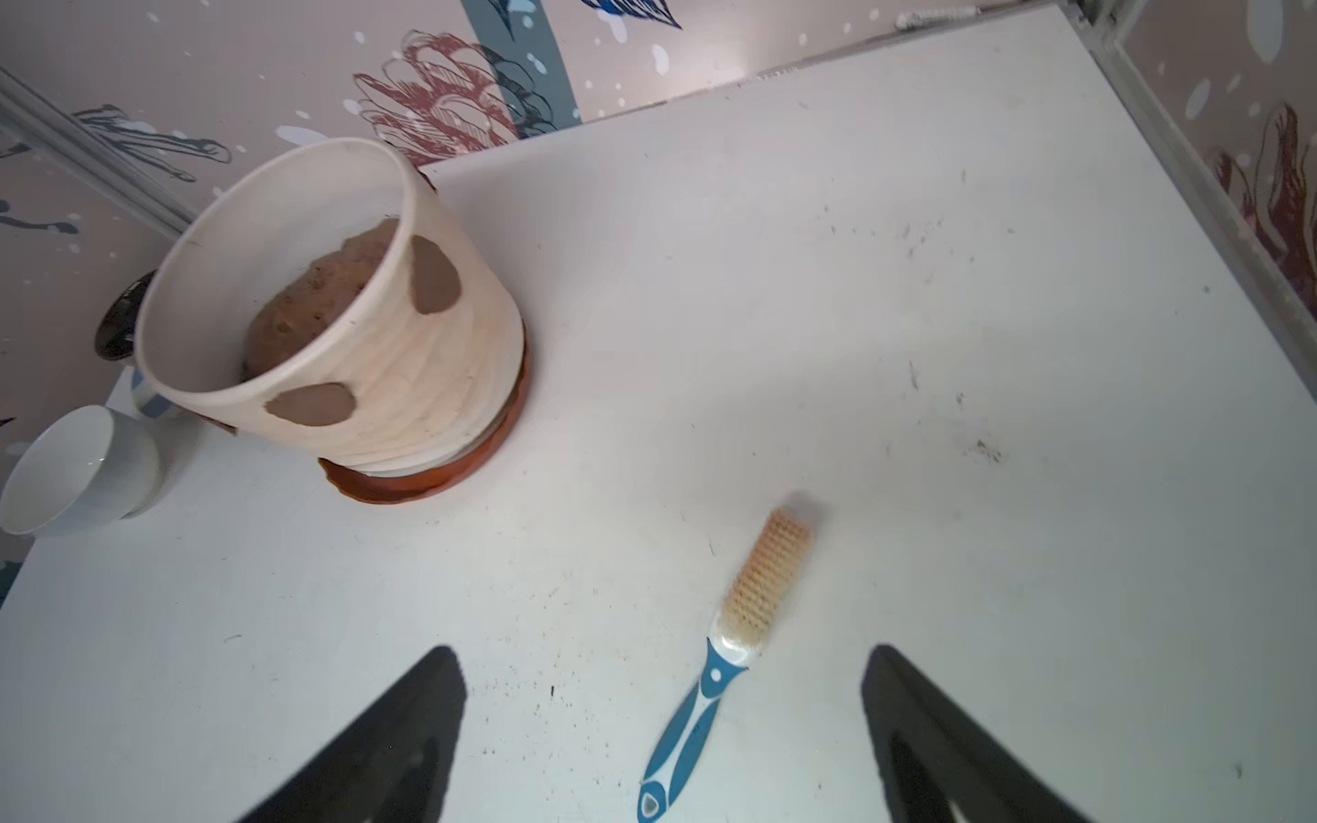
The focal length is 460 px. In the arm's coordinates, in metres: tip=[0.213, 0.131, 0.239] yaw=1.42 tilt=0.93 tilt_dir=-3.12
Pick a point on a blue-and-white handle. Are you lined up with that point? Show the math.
Blue-and-white handle: at (679, 747)
Going straight down, the gripper lands at: (740, 655)
Error right in the image ≈ -0.041 m
Error up in the image ≈ -0.048 m
Image right, in the arm's axes = (cos(yaw), sin(yaw)) = (cos(1.42), sin(1.42)) = (0.150, 0.989)
Image up, in the arm's axes = (-sin(yaw), cos(yaw)) = (-0.989, 0.150)
Move = error right * image right + error up * image up = -0.041 * (0.150, 0.989) + (-0.048) * (-0.989, 0.150) = (0.041, -0.048) m
Target = tip + move = (0.213, 0.131) + (0.041, -0.048) = (0.254, 0.083) m
Distance to move = sqrt(0.041^2 + (-0.048)^2) = 0.063 m
Lined up (within 0.02 m)? 0.063 >= 0.02, so no
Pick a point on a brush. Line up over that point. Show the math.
Brush: at (743, 621)
Going straight down, the gripper lands at: (740, 655)
Error right in the image ≈ 0.004 m
Error up in the image ≈ 0.017 m
Image right, in the arm's axes = (cos(yaw), sin(yaw)) = (cos(1.42), sin(1.42)) = (0.150, 0.989)
Image up, in the arm's axes = (-sin(yaw), cos(yaw)) = (-0.989, 0.150)
Move = error right * image right + error up * image up = 0.004 * (0.150, 0.989) + 0.017 * (-0.989, 0.150) = (-0.016, 0.007) m
Target = tip + move = (0.213, 0.131) + (-0.016, 0.007) = (0.197, 0.138) m
Distance to move = sqrt((-0.016)^2 + 0.007^2) = 0.017 m
Lined up before moving (within 0.02 m)? 0.017 < 0.02, so yes
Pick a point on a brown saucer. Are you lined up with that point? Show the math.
Brown saucer: at (372, 490)
Going straight down, the gripper lands at: (740, 655)
Error right in the image ≈ -0.309 m
Error up in the image ≈ 0.116 m
Image right, in the arm's axes = (cos(yaw), sin(yaw)) = (cos(1.42), sin(1.42)) = (0.150, 0.989)
Image up, in the arm's axes = (-sin(yaw), cos(yaw)) = (-0.989, 0.150)
Move = error right * image right + error up * image up = -0.309 * (0.150, 0.989) + 0.116 * (-0.989, 0.150) = (-0.161, -0.288) m
Target = tip + move = (0.213, 0.131) + (-0.161, -0.288) = (0.052, -0.157) m
Distance to move = sqrt((-0.161)^2 + (-0.288)^2) = 0.330 m
Lined up (within 0.02 m)? 0.330 >= 0.02, so no
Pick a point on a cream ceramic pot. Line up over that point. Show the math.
Cream ceramic pot: at (395, 389)
Going straight down, the gripper lands at: (740, 655)
Error right in the image ≈ -0.201 m
Error up in the image ≈ 0.139 m
Image right, in the arm's axes = (cos(yaw), sin(yaw)) = (cos(1.42), sin(1.42)) = (0.150, 0.989)
Image up, in the arm's axes = (-sin(yaw), cos(yaw)) = (-0.989, 0.150)
Move = error right * image right + error up * image up = -0.201 * (0.150, 0.989) + 0.139 * (-0.989, 0.150) = (-0.168, -0.178) m
Target = tip + move = (0.213, 0.131) + (-0.168, -0.178) = (0.045, -0.047) m
Distance to move = sqrt((-0.168)^2 + (-0.178)^2) = 0.245 m
Lined up before moving (within 0.02 m)? 0.245 >= 0.02, so no
